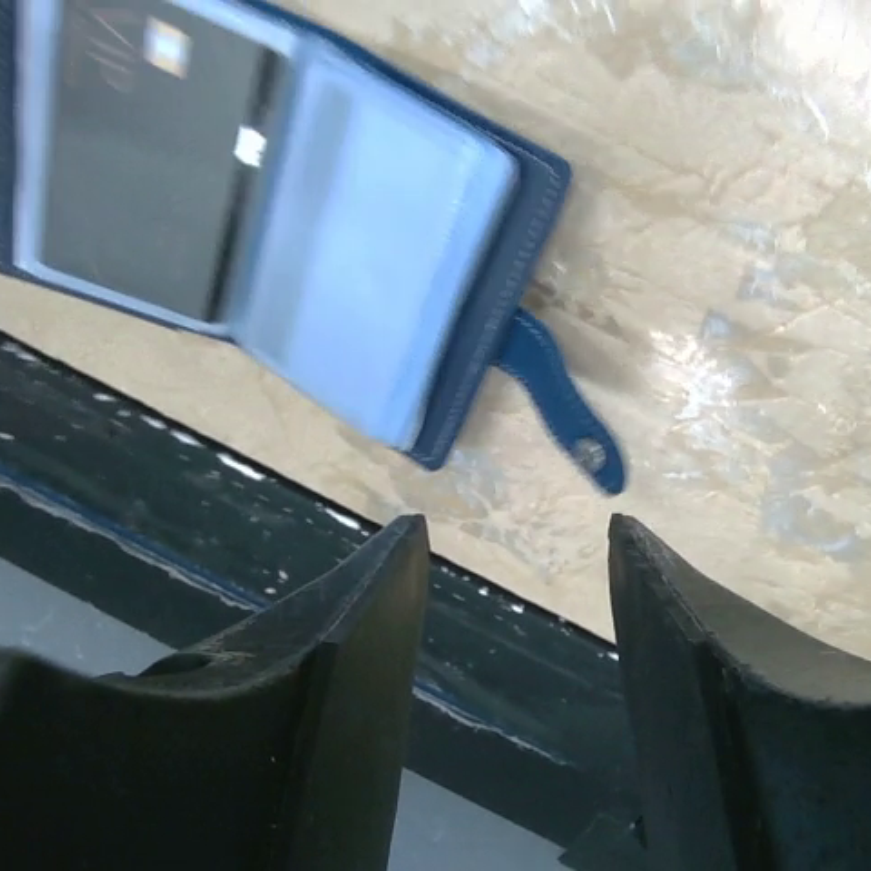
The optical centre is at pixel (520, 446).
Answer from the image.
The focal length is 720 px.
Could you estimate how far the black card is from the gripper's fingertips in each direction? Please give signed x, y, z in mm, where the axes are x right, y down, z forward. (-93, -113, 39)
